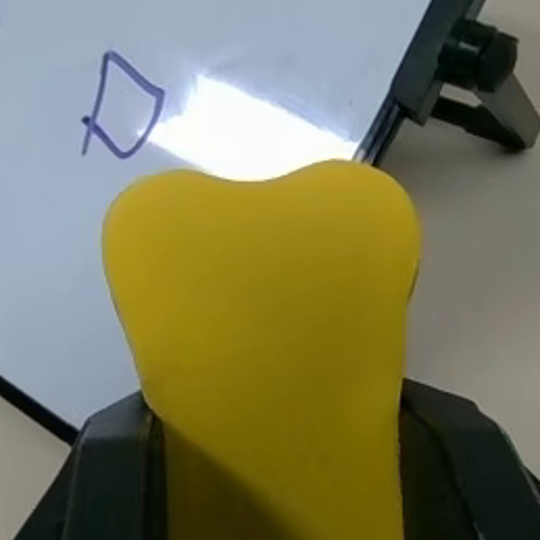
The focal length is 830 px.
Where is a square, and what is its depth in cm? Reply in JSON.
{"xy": [121, 107], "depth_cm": 21.9}
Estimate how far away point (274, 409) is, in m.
0.09
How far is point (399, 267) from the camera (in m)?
0.09
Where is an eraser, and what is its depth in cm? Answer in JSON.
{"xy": [265, 468], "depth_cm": 8.8}
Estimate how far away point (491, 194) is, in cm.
26.6
